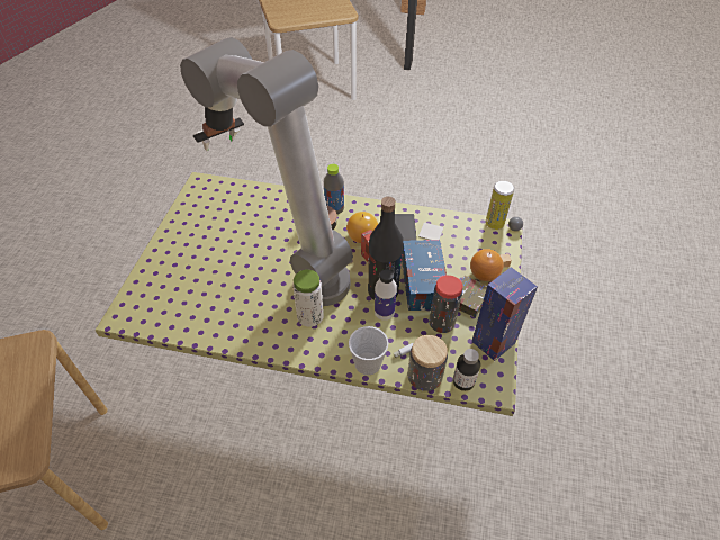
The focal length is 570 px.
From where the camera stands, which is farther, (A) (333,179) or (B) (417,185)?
(B) (417,185)

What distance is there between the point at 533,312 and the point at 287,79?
1.51 m

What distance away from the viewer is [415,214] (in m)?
1.58

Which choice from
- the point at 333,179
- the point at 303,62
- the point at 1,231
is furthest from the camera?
the point at 1,231

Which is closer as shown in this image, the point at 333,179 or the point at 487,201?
the point at 333,179

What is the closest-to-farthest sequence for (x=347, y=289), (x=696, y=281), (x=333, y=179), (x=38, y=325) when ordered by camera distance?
(x=347, y=289), (x=333, y=179), (x=38, y=325), (x=696, y=281)

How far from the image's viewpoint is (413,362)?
1.17 m

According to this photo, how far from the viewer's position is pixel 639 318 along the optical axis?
85.63 inches

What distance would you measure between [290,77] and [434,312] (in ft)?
1.94

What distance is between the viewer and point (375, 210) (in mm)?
1589

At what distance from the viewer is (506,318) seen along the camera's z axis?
1159 mm

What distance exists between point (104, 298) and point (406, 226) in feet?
4.44

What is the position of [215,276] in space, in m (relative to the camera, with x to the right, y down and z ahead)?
(-0.365, 0.016, 1.435)

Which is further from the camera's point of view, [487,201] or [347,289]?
[487,201]

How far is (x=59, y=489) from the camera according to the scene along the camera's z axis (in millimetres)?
1421

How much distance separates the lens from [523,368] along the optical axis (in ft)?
6.67

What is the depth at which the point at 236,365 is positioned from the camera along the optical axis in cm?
203.8

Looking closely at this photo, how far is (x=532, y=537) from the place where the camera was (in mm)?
1670

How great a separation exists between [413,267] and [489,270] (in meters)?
0.19

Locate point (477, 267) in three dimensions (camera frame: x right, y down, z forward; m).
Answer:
(0.287, -0.007, 1.385)

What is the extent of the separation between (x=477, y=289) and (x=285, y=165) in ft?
1.83

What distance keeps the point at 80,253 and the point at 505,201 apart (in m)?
1.80

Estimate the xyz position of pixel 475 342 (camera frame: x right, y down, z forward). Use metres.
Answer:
(0.264, 0.166, 1.301)
